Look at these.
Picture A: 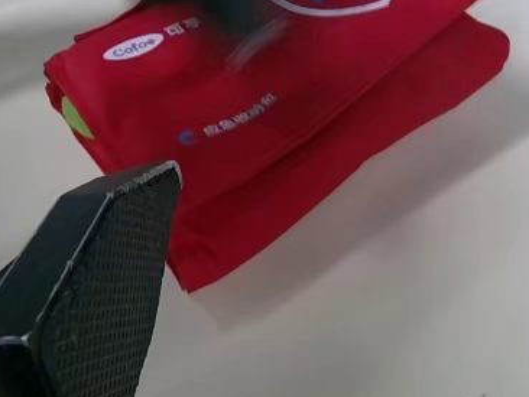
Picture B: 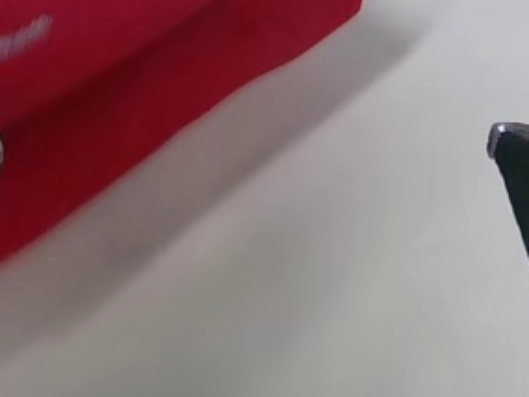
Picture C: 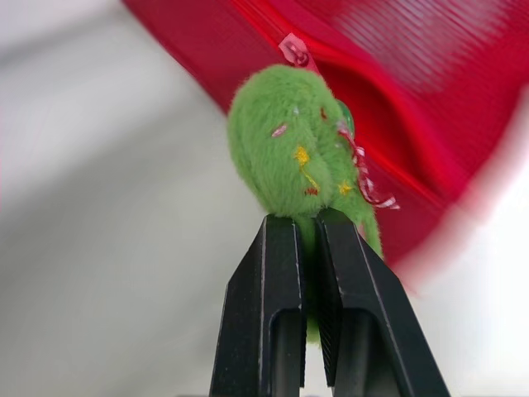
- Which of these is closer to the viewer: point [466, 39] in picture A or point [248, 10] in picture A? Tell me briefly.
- That would be point [248, 10] in picture A.
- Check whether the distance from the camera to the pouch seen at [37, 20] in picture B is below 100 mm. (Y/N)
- N
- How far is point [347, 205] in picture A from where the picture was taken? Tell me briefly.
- Around 249 mm.
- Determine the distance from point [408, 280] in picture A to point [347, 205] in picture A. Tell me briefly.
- Somewhere around 45 mm.
